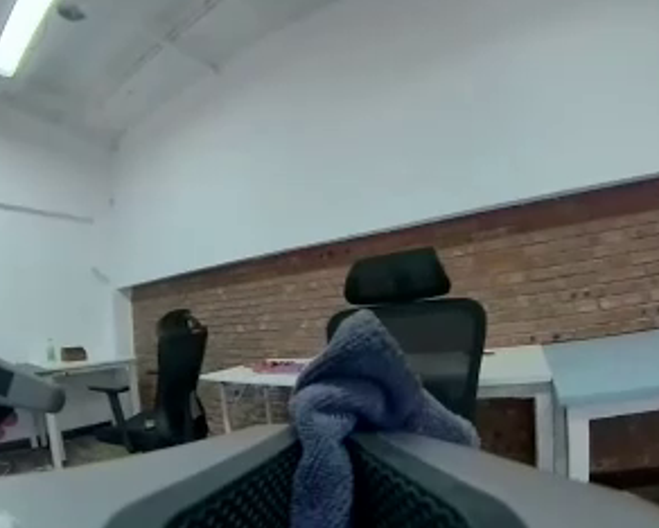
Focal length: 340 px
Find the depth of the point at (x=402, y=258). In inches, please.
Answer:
roughly 42.8 in
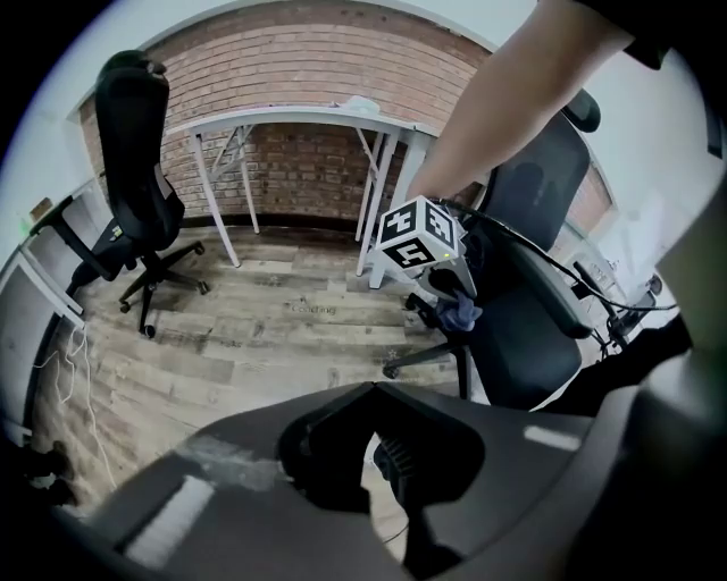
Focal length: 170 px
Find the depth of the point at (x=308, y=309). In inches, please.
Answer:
roughly 30.8 in
